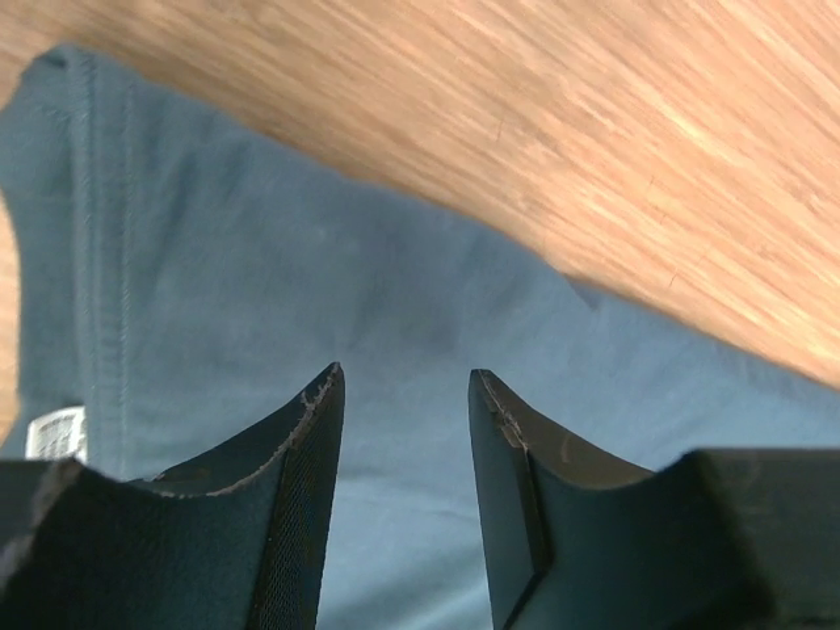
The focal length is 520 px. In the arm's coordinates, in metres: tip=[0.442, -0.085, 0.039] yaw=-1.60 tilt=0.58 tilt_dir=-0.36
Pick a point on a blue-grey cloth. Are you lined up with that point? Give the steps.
Blue-grey cloth: pixel (205, 265)
Where the gripper would land: (396, 351)
Error right in the image: about -0.056 m
Error up in the image: about 0.031 m
Image right, in the arm's axes = (cos(yaw), sin(yaw)) = (cos(-1.60), sin(-1.60)) = (-0.029, -1.000)
Image up, in the arm's axes = (-sin(yaw), cos(yaw)) = (1.000, -0.029)
Move = error right * image right + error up * image up = -0.056 * (-0.029, -1.000) + 0.031 * (1.000, -0.029) = (0.033, 0.055) m
Goal = tip + move = (0.442, -0.085) + (0.033, 0.055) = (0.475, -0.030) m
Length of the move = sqrt(0.033^2 + 0.055^2) = 0.064 m
Lined up (within 0.02 m)? 0.064 >= 0.02, so no
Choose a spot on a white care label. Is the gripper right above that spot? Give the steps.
White care label: pixel (57, 436)
Where the gripper would land: (396, 351)
Error right in the image: about -0.105 m
Error up in the image: about -0.020 m
Image right, in the arm's axes = (cos(yaw), sin(yaw)) = (cos(-1.60), sin(-1.60)) = (-0.029, -1.000)
Image up, in the arm's axes = (-sin(yaw), cos(yaw)) = (1.000, -0.029)
Move = error right * image right + error up * image up = -0.105 * (-0.029, -1.000) + (-0.020) * (1.000, -0.029) = (-0.017, 0.106) m
Goal = tip + move = (0.442, -0.085) + (-0.017, 0.106) = (0.425, 0.021) m
Length of the move = sqrt((-0.017)^2 + 0.106^2) = 0.107 m
Lined up (within 0.02 m)? 0.107 >= 0.02, so no
